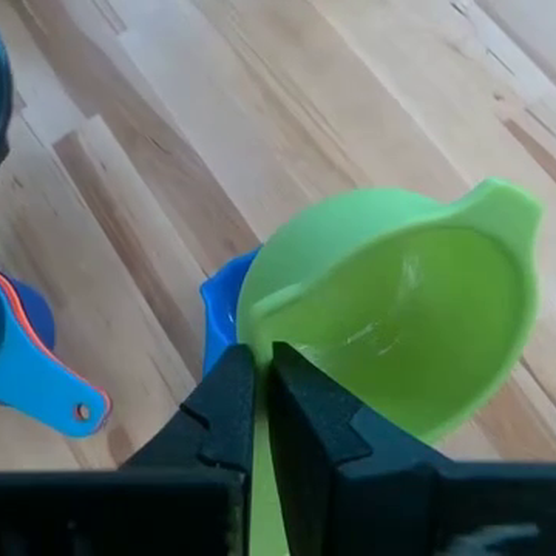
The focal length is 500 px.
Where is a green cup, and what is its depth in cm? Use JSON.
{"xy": [389, 284], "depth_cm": 13.5}
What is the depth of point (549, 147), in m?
0.327
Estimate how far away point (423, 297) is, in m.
0.134
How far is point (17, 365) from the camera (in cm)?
27.8
